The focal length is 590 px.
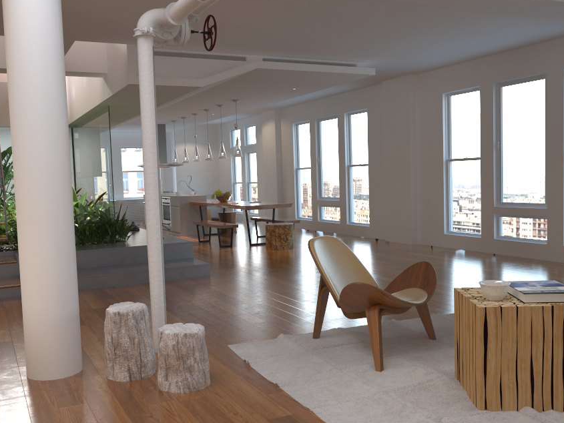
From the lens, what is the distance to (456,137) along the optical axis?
29.3 ft

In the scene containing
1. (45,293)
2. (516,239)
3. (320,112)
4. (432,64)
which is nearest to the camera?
(45,293)

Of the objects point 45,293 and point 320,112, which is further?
point 320,112

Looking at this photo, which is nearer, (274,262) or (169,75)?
(169,75)

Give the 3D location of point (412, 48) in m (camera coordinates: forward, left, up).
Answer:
(7.44, -1.62, 2.03)

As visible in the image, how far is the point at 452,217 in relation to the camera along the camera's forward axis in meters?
9.03

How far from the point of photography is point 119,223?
328 inches

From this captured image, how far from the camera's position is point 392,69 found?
8.92m

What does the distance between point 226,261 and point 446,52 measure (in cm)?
406

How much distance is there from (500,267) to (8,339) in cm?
539

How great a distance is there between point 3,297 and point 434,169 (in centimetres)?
630

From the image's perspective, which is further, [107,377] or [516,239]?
[516,239]

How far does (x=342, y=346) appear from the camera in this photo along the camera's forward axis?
397cm

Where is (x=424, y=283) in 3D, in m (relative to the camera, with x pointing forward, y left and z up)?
(4.00, -0.96, -0.49)

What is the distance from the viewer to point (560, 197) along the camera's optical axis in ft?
23.8

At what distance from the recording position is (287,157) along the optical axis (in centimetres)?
1347

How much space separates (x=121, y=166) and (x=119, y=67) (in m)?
9.87

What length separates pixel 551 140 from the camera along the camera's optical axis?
734cm

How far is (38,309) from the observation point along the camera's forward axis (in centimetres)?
347

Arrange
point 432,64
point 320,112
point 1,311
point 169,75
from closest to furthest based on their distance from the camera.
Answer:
point 1,311, point 169,75, point 432,64, point 320,112

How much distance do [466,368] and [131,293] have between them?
3976mm

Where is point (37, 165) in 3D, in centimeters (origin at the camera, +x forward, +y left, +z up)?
(342, 142, 27)

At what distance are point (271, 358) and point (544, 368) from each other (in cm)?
162
